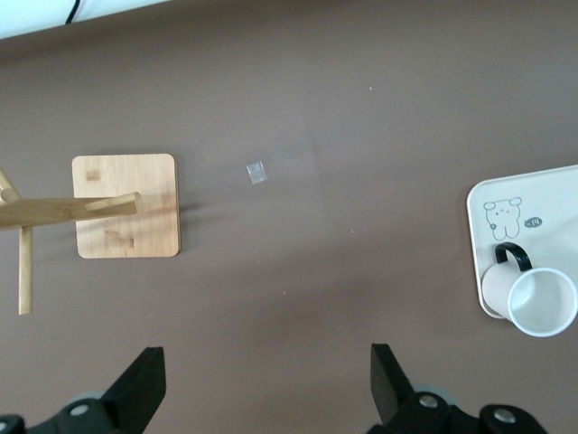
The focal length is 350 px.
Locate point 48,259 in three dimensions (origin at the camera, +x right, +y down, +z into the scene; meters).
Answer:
(-0.388, 0.061, 0.553)

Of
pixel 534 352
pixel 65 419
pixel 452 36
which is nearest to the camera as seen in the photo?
pixel 65 419

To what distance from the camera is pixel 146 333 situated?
0.56m

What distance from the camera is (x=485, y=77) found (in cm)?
52.6

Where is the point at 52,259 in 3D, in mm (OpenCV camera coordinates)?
(-381, 61, 553)

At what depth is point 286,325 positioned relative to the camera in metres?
0.56

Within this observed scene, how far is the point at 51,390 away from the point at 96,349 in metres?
0.10

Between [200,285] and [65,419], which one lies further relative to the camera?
[200,285]

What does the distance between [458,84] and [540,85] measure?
0.408ft

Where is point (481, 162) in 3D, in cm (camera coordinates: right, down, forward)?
(29.2, -9.0, 53.5)

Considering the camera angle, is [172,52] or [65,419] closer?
[65,419]

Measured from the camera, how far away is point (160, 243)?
541 mm

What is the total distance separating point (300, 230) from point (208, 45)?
1.028ft

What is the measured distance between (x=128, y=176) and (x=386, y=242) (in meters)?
0.41

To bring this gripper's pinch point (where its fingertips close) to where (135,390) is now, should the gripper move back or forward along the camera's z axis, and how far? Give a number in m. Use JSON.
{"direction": "back", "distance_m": 0.043}

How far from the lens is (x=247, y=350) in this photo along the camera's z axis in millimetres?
560

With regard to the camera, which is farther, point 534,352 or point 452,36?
point 534,352

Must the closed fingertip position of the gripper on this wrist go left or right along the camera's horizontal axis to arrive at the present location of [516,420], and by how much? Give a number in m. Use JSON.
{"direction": "right", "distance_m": 0.070}

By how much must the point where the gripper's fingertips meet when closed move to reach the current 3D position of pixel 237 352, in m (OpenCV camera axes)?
(-0.076, 0.148, 0.396)

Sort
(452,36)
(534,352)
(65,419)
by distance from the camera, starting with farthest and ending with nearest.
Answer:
(534,352) → (452,36) → (65,419)

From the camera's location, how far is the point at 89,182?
1.757ft

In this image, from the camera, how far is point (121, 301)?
1.826 feet

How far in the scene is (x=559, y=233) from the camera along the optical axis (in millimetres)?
541

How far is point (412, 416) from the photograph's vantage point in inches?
3.84

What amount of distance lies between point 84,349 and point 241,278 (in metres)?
0.28

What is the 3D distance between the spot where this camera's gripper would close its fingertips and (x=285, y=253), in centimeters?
38.4

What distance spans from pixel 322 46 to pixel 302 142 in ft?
0.48
